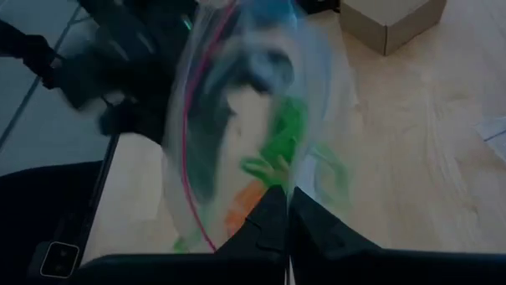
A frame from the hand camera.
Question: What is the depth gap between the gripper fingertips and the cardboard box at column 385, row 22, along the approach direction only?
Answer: Approximately 31.1 centimeters

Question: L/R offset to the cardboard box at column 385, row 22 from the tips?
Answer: Right: 16.6 centimeters

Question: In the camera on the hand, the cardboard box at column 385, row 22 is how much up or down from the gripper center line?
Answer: Up: 9.3 centimeters

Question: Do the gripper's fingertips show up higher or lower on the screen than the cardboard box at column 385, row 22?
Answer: Lower

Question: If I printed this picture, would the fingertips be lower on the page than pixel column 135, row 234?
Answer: No

